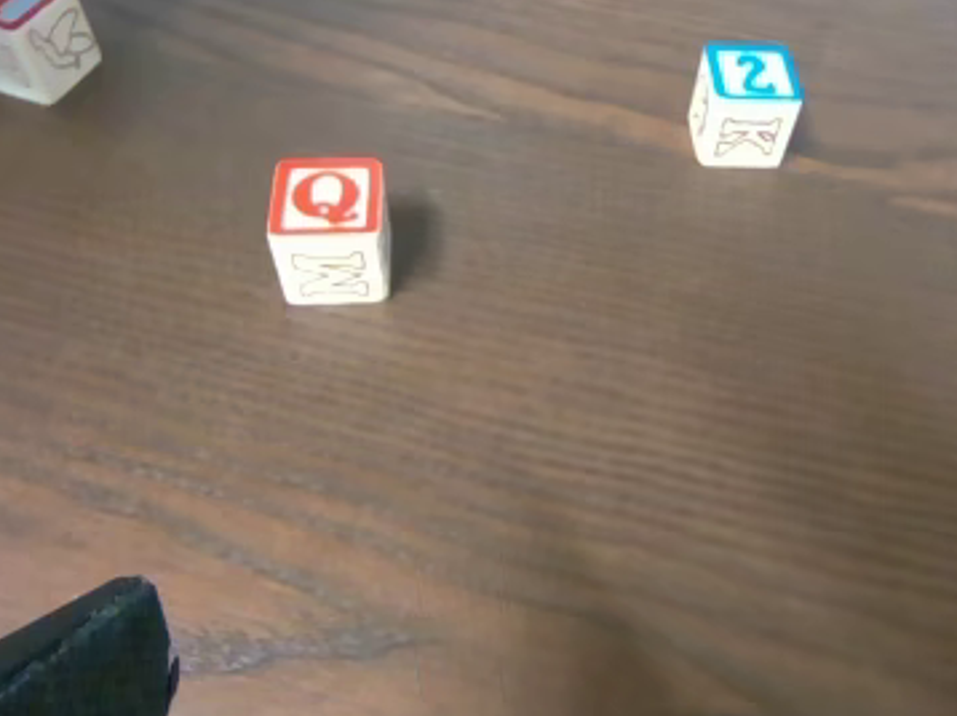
> The cube seen at <327, 233> less wide than 3 inches? Yes or no?
yes
> Camera distance of the cube seen at <327, 233>?
Estimated at 9.2 inches.
